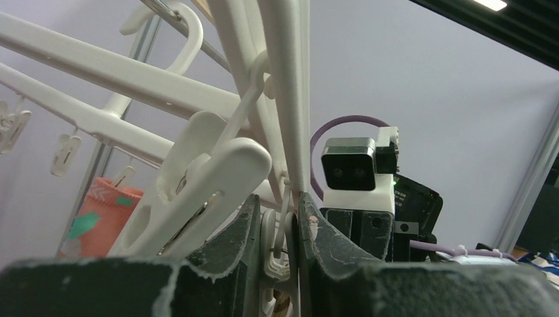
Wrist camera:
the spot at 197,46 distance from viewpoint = 238 millimetres.
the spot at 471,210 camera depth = 791 millimetres.
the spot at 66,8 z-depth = 512 millimetres.
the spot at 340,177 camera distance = 260 millimetres.
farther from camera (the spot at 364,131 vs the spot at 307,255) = The spot at 364,131.
